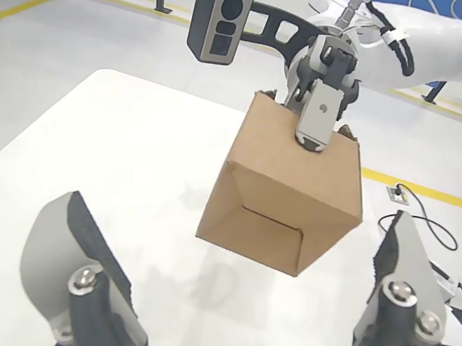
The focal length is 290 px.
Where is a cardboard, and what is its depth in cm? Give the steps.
Pixel: (282, 202)
Edge pixels: (224, 162), (359, 223)
Size in pixels = sqrt((359 - 224)^2 + (223 - 162)^2) = 148 px
Actual size ≈ 8.0 cm
Depth = focal length * actual size / size in pixels = 290 * 8.0 / 148 = 15.7 cm
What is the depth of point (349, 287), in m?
0.400
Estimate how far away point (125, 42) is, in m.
2.044
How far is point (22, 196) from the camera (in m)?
0.340
